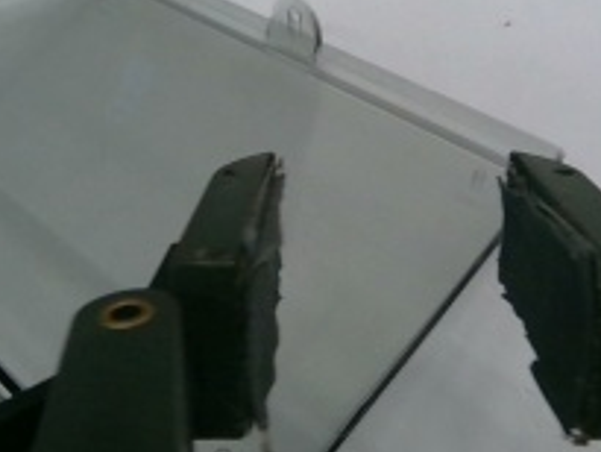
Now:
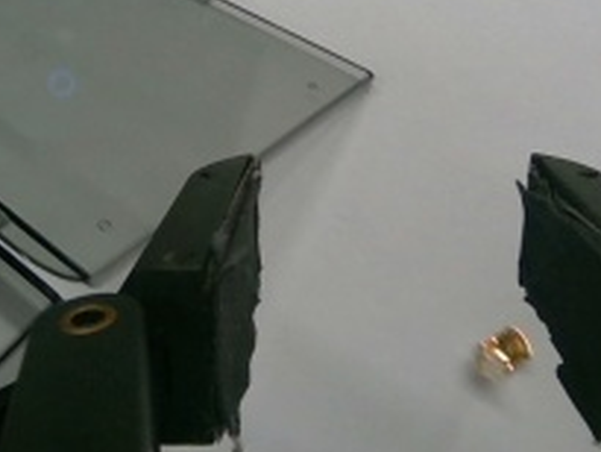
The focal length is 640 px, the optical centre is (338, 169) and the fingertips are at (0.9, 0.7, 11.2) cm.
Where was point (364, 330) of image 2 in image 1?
out of view
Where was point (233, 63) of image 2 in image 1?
[355, 141]
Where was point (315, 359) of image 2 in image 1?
out of view
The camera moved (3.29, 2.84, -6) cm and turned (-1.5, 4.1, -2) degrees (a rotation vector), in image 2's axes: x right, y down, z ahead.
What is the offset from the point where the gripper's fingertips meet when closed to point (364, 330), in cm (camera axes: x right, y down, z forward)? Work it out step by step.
In image 1: out of view, so can't triangulate
Estimated depth ≈ 18.1 cm
Right of the camera = (x − centre x) × depth / focal length = (364 − 338) × 18.1 / 640 = 0.7 cm
Down from the camera = (y − centre y) × depth / focal length = (330 − 169) × 18.1 / 640 = 4.6 cm
From the fingertips = (right, down, depth) − fingertips = (0.7, 4.6, 18.1) − (0.9, 0.7, 11.2) = (-0.2, 3.9, 6.9) cm
Between the fingers? no
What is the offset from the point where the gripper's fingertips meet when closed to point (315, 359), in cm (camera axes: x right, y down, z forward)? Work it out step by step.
In image 1: out of view, so can't triangulate
Estimated depth ≈ 17.7 cm
Right of the camera = (x − centre x) × depth / focal length = (315 − 338) × 17.7 / 640 = -0.6 cm
Down from the camera = (y − centre y) × depth / focal length = (359 − 169) × 17.7 / 640 = 5.3 cm
From the fingertips = (right, down, depth) − fingertips = (-0.6, 5.3, 17.7) − (0.9, 0.7, 11.2) = (-1.5, 4.6, 6.5) cm
Between the fingers? no
